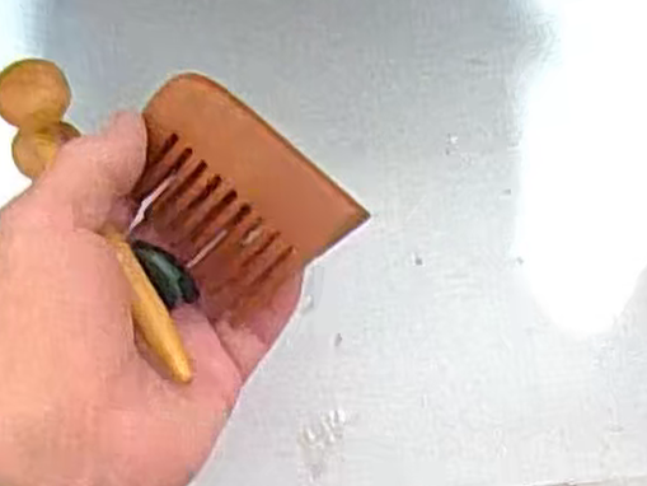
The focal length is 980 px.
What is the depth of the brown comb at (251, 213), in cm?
27.8
